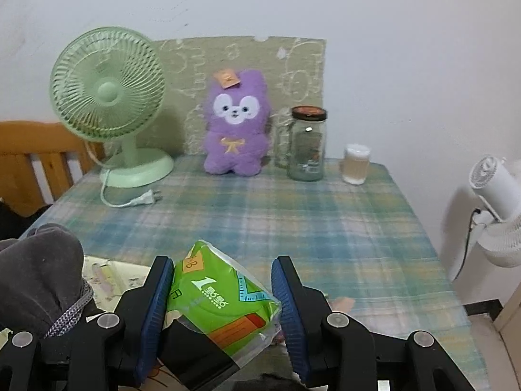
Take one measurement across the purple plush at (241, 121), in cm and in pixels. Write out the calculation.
Actual size ≈ 11.9 cm
Edge pixels: (208, 121), (265, 122)
Size in the image = sqrt((265 - 208)^2 + (122 - 121)^2) = 57 px
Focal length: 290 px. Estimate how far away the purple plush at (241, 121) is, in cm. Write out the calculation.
Depth = focal length * actual size / size in the image = 290 * 11.9 / 57 = 60.5 cm
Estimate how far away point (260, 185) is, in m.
0.578
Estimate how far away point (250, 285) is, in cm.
10.8
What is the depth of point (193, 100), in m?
0.661
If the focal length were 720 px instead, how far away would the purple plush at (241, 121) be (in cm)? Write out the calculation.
Depth = focal length * actual size / size in the image = 720 * 11.9 / 57 = 150.3 cm
